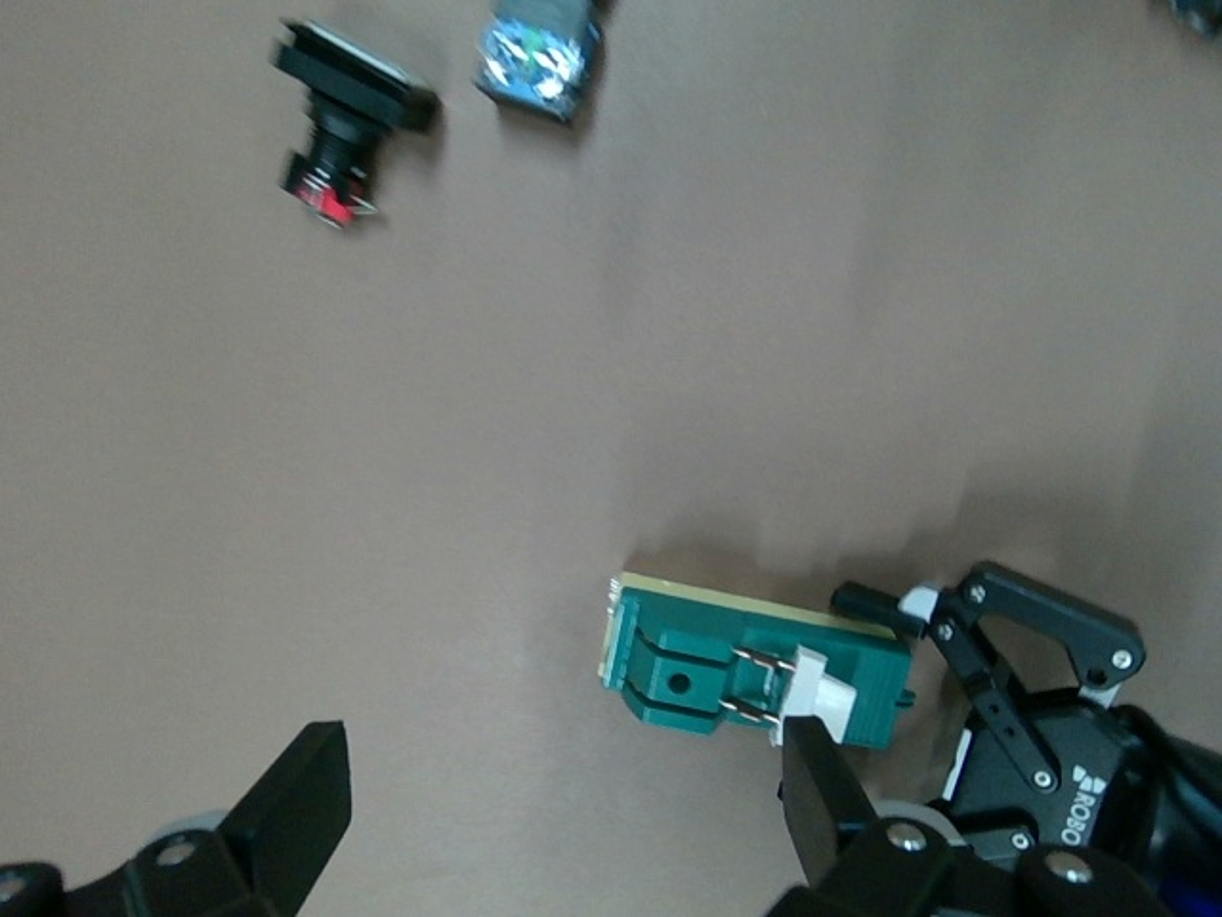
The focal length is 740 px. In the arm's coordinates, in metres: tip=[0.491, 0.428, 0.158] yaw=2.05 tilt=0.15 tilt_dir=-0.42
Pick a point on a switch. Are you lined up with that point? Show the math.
Switch: at (755, 669)
Spot straight below the gripper: (629, 524)
Error right in the image ≈ 0.052 m
Error up in the image ≈ -0.048 m
Image right, in the arm's axes = (cos(yaw), sin(yaw)) = (cos(2.05), sin(2.05)) = (-0.461, 0.887)
Image up, in the arm's axes = (-sin(yaw), cos(yaw)) = (-0.887, -0.461)
Move = error right × image right + error up × image up = 0.052 × (-0.461, 0.887) + (-0.048) × (-0.887, -0.461) = (0.019, 0.068) m
New position = tip + move = (0.491, 0.428) + (0.019, 0.068) = (0.510, 0.496) m
Length of the move = √(0.019² + 0.068²) = 0.071 m
Lined up (within 0.02 m)? 0.071 ≥ 0.02, so no
